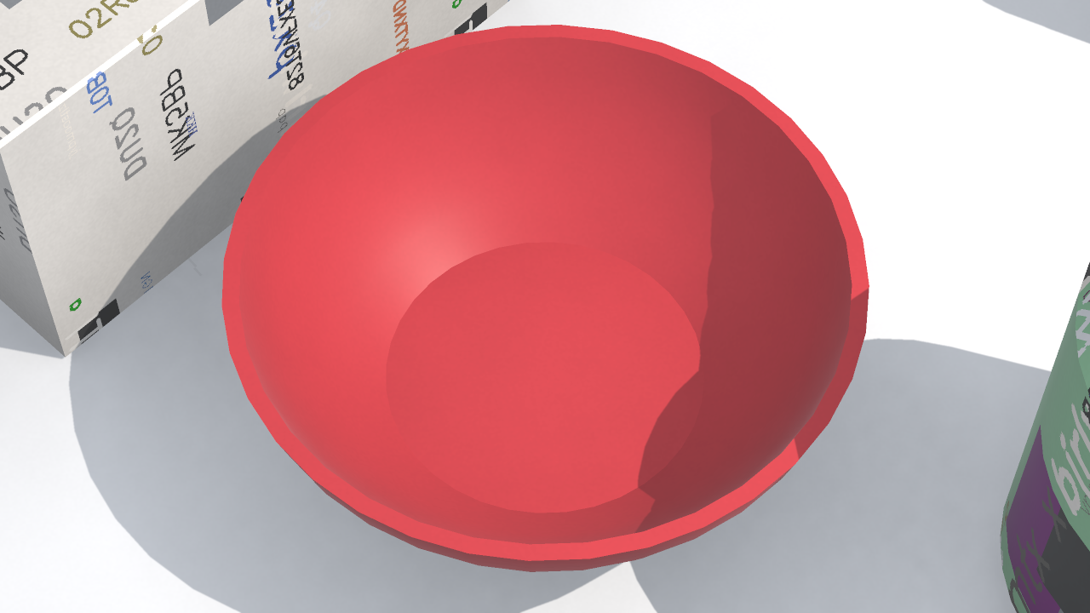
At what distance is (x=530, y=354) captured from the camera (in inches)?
17.08

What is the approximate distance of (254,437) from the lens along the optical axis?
0.429 metres

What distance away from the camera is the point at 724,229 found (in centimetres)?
43.7

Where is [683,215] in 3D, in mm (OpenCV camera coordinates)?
(26, -17, 441)

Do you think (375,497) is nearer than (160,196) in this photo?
Yes

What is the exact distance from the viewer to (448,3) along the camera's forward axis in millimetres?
467

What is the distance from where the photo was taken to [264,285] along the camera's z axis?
414 mm

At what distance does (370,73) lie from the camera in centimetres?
42.8

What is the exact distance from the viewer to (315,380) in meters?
0.418

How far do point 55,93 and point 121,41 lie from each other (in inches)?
0.59

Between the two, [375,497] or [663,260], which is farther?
[663,260]

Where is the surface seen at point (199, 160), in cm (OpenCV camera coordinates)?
(-6.4, -2.7, 43.2)

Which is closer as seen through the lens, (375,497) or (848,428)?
(375,497)

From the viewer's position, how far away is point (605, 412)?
0.427m

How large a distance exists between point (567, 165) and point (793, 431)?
3.08 inches

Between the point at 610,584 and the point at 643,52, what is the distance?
99 millimetres

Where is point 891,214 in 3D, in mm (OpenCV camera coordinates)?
(68, -18, 457)

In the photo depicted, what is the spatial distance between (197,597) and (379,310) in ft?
0.211

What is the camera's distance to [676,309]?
0.439 metres

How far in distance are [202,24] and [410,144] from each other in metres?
0.051
